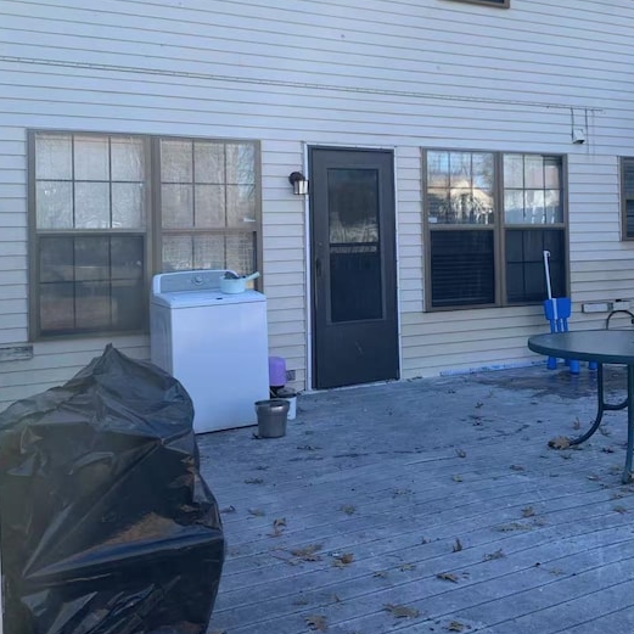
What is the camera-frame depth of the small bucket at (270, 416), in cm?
504.3
